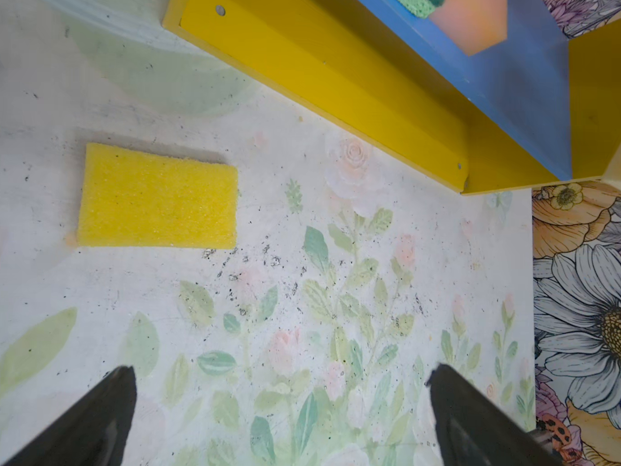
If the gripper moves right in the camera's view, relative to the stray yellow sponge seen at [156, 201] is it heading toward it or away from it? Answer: away from it
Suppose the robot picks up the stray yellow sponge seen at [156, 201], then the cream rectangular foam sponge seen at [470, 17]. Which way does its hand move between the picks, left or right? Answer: right
